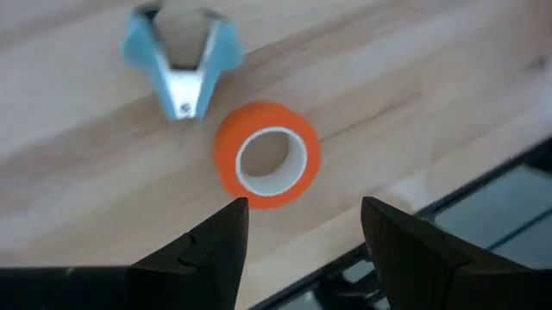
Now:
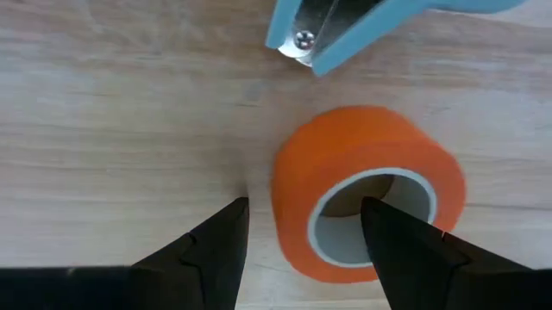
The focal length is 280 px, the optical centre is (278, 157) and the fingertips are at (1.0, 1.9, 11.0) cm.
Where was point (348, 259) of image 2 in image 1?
[279, 188]
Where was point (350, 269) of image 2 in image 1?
[284, 192]
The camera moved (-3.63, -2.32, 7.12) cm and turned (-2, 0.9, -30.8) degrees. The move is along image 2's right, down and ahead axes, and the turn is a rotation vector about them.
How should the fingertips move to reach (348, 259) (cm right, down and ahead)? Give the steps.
Same point in image 1: (279, 188)
Lens distortion: small
Corrected for the turn = (279, 188) rotated by (2, -0.9, 30.8) degrees = (261, 174)
Shift in x = 261 − 348 = -87 px
Pixels from centre = 261 − 278 = -17 px
Depth = (focal length × move right − pixels from centre × move ahead) / shift = (280 × (-3.63) − (-17) × 7.12) / (-87) = (-1016.4 − (-121.04)) / (-87) = -895.36 / (-87) = 10.3 cm
Right of the camera = (x − centre x) × depth / focal length = (348 − 278) × 10.3 / 280 = 2.6 cm
Down from the camera = (y − centre y) × depth / focal length = (259 − 157) × 10.3 / 280 = 3.8 cm
From the fingertips = (right, down, depth) − fingertips = (2.6, 3.8, 10.3) − (1.0, 1.9, 11.0) = (1.6, 1.9, -0.7) cm
If I closed now, would that point be between the fingertips? maybe
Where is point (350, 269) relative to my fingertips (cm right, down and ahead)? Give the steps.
Same point in image 1: (284, 192)
Lens distortion: small
Corrected for the turn = (284, 192) rotated by (2, -0.9, 30.8) degrees = (264, 180)
Shift in y = 180 − 269 = -89 px
Pixels from centre = 180 − 157 = 23 px
Depth = (focal length × move down − pixels from centre × move ahead) / shift = (280 × (-2.32) − 23 × 7.12) / (-89) = (-649.6 − 163.76) / (-89) = -813.36 / (-89) = 9.1 cm
Right of the camera = (x − centre x) × depth / focal length = (350 − 278) × 9.1 / 280 = 2.3 cm
Down from the camera = (y − centre y) × depth / focal length = (269 − 157) × 9.1 / 280 = 3.6 cm
From the fingertips = (right, down, depth) − fingertips = (2.3, 3.6, 9.1) − (1.0, 1.9, 11.0) = (1.3, 1.7, -1.9) cm
If I closed now, would that point be between the fingertips? maybe
